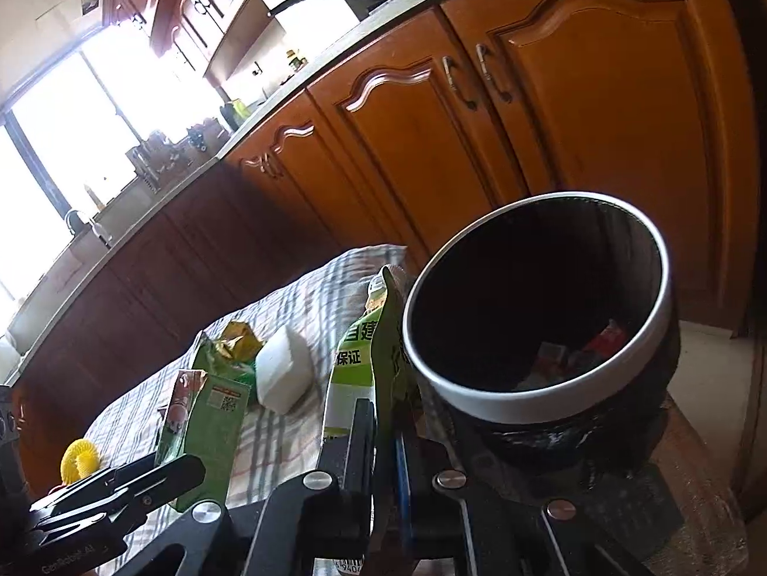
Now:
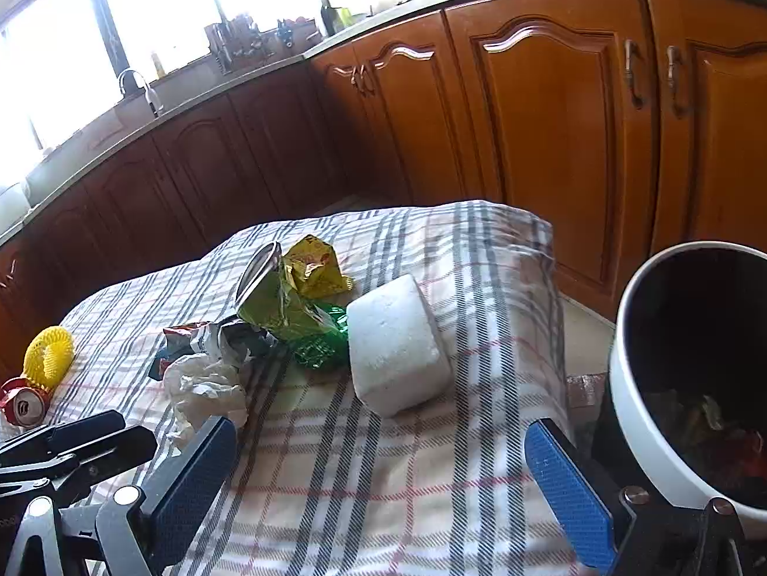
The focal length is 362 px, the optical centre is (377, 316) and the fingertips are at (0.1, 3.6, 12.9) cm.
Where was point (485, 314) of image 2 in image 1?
[330, 333]
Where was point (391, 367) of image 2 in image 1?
[272, 381]
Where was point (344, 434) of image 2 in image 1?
[266, 431]
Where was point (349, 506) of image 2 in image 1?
[270, 468]
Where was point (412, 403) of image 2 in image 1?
[294, 399]
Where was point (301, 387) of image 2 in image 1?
[245, 415]
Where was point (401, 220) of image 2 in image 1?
[295, 287]
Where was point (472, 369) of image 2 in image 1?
[323, 367]
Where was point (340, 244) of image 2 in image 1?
[261, 318]
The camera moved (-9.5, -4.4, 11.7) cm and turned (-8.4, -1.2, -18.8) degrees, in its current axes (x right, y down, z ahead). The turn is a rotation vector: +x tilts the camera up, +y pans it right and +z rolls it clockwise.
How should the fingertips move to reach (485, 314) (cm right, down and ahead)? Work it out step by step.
Same point in image 1: (330, 333)
Lens distortion: small
With the camera's turn undone = (330, 333) rotated by (8.4, 1.2, 18.8) degrees = (343, 266)
Disparity in x = 343 − 485 = -142 px
Pixels from centre = 343 − 377 = -34 px
Depth = (focal length × move right − pixels from centre × move ahead) / disparity = (362 × (-9.5) − (-34) × 11.7) / (-142) = (-3439 − (-397.8)) / (-142) = -3041.2 / (-142) = 21.4 cm
Right of the camera ≈ 6.6 cm
Down from the camera ≈ -0.1 cm
Offset = (right, down, depth) − fingertips = (6.6, -0.1, 21.4) − (0.1, 3.6, 12.9) = (6.5, -3.7, 8.5) cm
Between the fingers? no
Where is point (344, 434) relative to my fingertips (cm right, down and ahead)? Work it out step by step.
Same point in image 1: (266, 431)
Lens distortion: small
With the camera's turn undone = (266, 431) rotated by (8.4, 1.2, 18.8) degrees = (255, 336)
Disparity in y = 336 − 434 = -98 px
Pixels from centre = 336 − 316 = 20 px
Depth = (focal length × move down − pixels from centre × move ahead) / disparity = (362 × (-4.4) − 20 × 11.7) / (-98) = (-1592.8 − 234) / (-98) = -1826.8 / (-98) = 18.6 cm
Right of the camera ≈ -1.8 cm
Down from the camera ≈ 6.3 cm
Offset = (right, down, depth) − fingertips = (-1.8, 6.3, 18.6) − (0.1, 3.6, 12.9) = (-1.9, 2.7, 5.7) cm
Between the fingers? no
